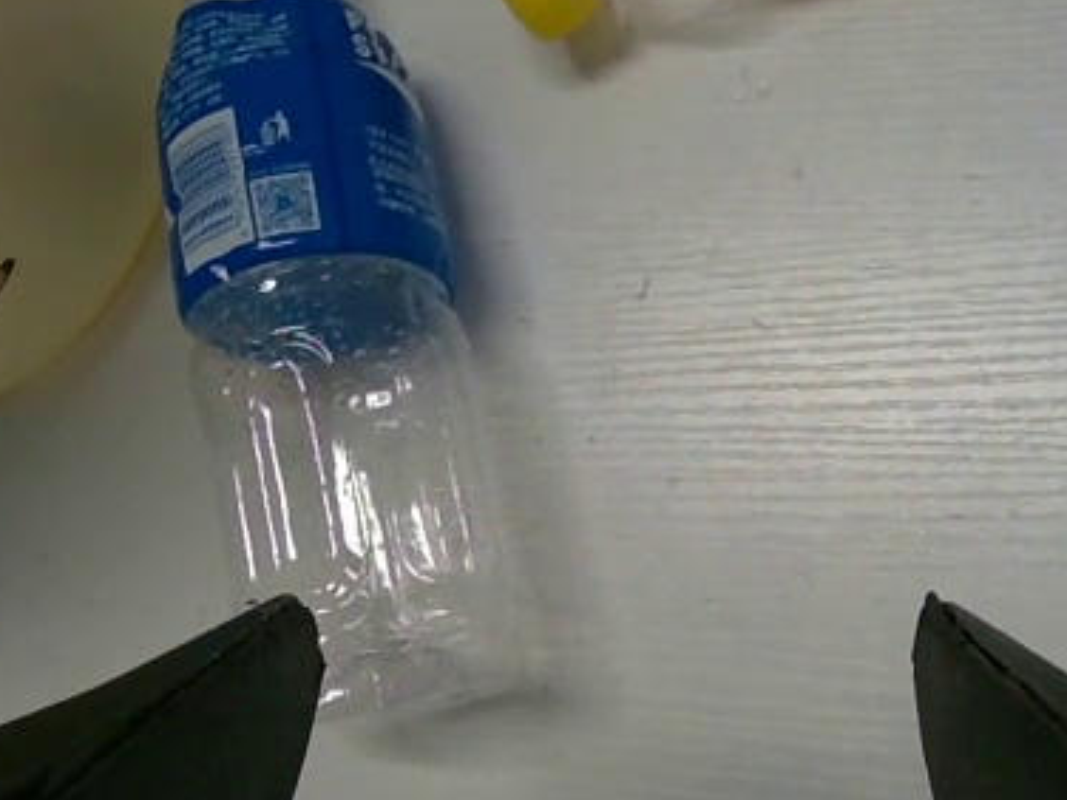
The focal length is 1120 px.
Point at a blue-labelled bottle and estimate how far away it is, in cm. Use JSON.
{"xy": [310, 256], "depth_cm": 23.7}
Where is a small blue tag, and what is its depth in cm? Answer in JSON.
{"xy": [293, 129], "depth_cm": 24.3}
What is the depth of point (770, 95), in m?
0.27
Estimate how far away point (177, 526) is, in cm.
31.1
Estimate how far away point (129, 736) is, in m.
0.10
